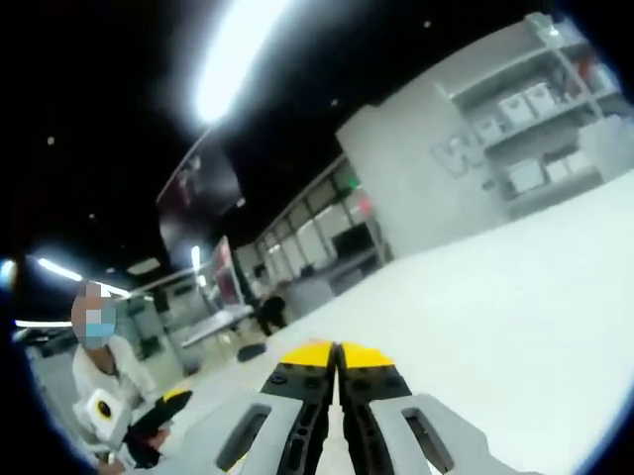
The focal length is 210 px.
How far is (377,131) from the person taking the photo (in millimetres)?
2891

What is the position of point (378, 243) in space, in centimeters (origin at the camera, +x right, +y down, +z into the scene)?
(80.0, -2.7, 341.0)

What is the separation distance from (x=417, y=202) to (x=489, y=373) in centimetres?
300.2

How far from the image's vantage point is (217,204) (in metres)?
0.624

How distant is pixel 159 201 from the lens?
0.751m

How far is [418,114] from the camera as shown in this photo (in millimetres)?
2412

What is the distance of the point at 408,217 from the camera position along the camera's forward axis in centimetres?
297.8

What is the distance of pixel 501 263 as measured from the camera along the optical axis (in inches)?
15.53

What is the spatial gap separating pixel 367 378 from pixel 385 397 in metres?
0.014

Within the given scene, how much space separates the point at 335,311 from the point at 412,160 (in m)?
2.735

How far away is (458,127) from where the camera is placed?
2.123 m

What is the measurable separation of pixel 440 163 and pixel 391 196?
2.999 feet

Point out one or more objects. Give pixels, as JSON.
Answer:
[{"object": "person", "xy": [97, 346]}]

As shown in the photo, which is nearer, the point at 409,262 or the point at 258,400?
the point at 258,400

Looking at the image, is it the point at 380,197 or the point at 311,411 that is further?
the point at 380,197

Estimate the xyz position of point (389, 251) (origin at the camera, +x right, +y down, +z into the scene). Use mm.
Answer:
(965, 102, 3326)

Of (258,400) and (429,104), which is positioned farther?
(429,104)

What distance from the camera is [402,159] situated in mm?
2806
